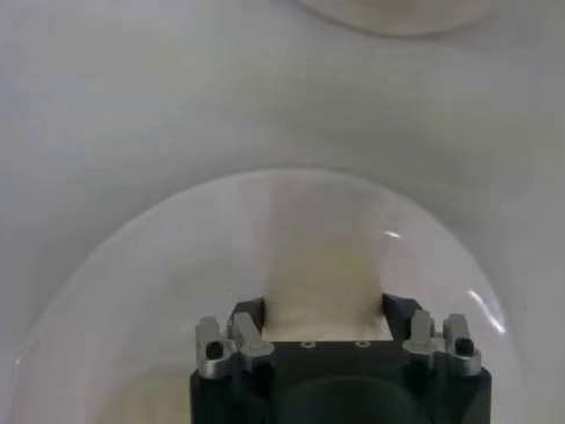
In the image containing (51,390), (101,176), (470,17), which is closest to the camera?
(51,390)

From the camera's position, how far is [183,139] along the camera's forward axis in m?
0.245

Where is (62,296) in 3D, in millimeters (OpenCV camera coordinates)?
(-114, 44, 203)

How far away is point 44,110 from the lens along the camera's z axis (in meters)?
0.233

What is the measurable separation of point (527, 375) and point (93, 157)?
1.126 ft

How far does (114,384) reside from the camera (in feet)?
0.719

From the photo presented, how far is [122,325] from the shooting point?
219mm

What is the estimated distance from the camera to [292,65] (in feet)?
0.854

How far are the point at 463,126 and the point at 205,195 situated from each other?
0.199 m

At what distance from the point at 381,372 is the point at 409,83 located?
0.212m

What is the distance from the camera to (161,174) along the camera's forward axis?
0.241m

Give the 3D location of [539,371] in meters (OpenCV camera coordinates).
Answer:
(0.200, 0.124, 0.277)

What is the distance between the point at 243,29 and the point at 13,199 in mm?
175

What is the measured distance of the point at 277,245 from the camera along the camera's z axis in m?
0.237

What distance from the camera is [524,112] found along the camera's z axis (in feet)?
0.949

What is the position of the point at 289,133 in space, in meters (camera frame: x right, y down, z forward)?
(0.005, -0.053, 0.257)

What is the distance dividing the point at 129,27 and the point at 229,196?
0.416 feet

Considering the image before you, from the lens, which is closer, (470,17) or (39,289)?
(39,289)

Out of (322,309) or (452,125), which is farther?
(452,125)

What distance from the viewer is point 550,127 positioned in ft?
0.960

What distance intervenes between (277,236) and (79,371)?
0.132 meters

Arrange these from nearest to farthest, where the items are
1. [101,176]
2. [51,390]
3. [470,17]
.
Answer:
[51,390]
[101,176]
[470,17]

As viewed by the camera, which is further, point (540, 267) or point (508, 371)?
point (540, 267)
